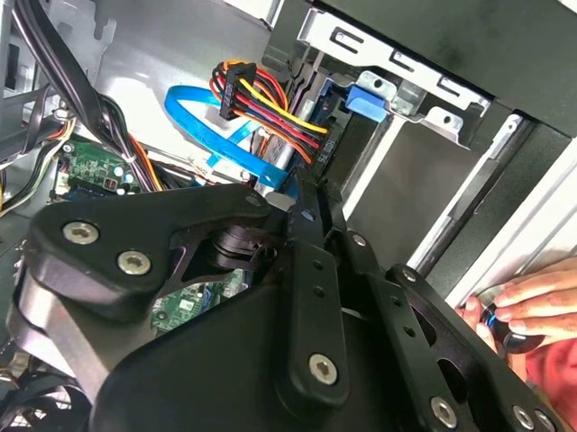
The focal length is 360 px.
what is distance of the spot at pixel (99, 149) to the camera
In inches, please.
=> 11.7 inches
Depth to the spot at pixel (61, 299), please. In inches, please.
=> 2.6 inches
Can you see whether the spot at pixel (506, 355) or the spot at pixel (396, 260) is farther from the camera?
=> the spot at pixel (506, 355)
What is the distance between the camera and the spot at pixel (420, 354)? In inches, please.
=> 3.2 inches
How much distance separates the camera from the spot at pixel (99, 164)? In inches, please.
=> 11.8 inches
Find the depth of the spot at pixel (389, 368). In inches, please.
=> 3.1 inches
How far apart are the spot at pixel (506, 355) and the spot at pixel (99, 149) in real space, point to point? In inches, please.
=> 18.7 inches
